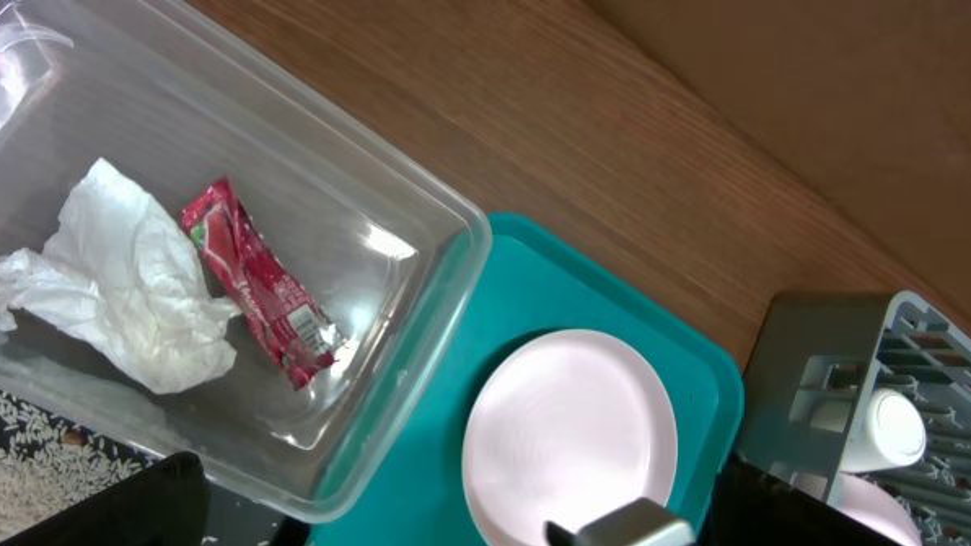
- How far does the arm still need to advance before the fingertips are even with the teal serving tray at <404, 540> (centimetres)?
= 18.5
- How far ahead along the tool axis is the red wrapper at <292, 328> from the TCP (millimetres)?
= 208
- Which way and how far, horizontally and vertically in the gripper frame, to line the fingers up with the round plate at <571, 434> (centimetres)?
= 8.4 right; 20.9 down
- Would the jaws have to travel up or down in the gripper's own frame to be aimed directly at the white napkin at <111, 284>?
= down
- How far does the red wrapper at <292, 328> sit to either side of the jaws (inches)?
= 4.1 left
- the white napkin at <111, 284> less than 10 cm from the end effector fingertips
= No.
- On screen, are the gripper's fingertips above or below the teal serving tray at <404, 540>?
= Above.
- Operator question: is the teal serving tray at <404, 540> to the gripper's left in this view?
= Yes.
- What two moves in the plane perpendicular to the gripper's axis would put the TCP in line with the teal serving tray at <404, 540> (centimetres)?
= 4.1 left; 24.4 down
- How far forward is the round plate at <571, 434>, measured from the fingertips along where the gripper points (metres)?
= 0.256
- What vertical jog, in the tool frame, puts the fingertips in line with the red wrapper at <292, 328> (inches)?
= 3.4 down
